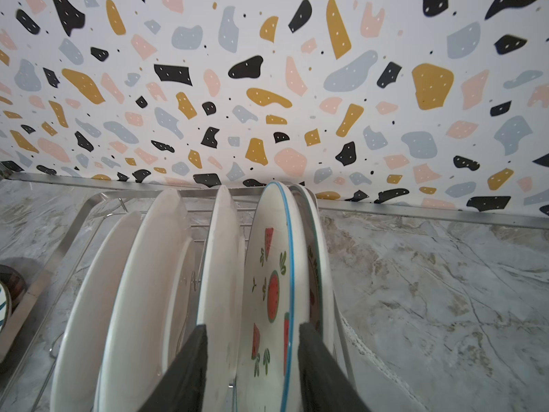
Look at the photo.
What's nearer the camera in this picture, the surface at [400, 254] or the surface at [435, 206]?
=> The surface at [400, 254]
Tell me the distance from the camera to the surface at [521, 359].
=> 29.0 centimetres
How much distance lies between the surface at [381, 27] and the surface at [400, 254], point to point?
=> 28.3 centimetres
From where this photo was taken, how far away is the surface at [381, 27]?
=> 26.8 centimetres
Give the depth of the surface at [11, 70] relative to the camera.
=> 33.1 centimetres
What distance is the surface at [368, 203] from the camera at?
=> 44.9 centimetres
